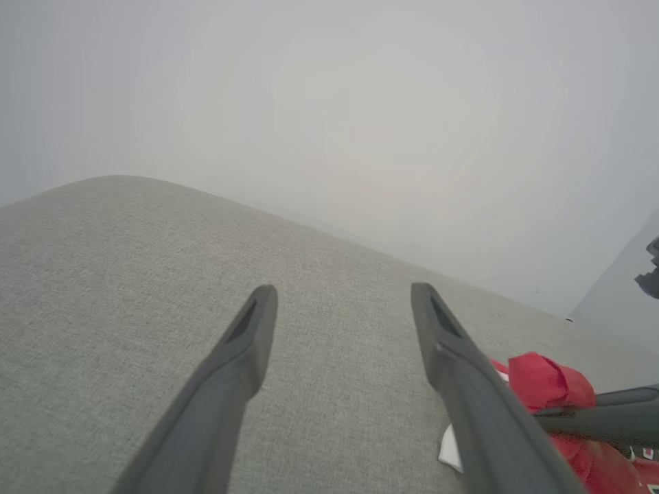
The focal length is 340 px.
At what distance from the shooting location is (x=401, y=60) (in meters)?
0.545

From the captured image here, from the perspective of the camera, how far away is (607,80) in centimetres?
51.7

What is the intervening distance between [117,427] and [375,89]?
0.575 m

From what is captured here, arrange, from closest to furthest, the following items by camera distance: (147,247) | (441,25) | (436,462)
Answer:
(436,462) < (147,247) < (441,25)

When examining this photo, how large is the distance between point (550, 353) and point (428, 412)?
0.202m

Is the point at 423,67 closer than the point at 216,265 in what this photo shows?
No

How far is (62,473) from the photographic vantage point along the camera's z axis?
170 millimetres

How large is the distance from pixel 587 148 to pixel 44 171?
3.688 ft

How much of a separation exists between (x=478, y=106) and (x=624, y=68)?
243 millimetres

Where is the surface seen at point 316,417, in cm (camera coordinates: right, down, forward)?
(-0.8, 11.4, 22.8)

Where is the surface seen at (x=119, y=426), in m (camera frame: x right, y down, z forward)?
(-0.118, 0.101, 0.194)

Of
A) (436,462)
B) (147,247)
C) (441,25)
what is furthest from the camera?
(441,25)

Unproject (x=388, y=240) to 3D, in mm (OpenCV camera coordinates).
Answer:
(127, -16, 722)

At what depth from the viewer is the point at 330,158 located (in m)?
0.653

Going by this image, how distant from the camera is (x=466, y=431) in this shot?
6.1 cm

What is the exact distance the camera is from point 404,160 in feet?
2.089

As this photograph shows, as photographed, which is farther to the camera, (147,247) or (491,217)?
(491,217)

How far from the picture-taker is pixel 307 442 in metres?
0.214

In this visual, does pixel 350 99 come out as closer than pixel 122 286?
No

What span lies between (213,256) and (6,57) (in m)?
0.702

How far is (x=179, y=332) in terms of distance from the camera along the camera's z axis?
0.255m

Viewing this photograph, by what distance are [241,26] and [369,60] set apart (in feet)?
0.729

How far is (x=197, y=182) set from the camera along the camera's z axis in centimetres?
71.2
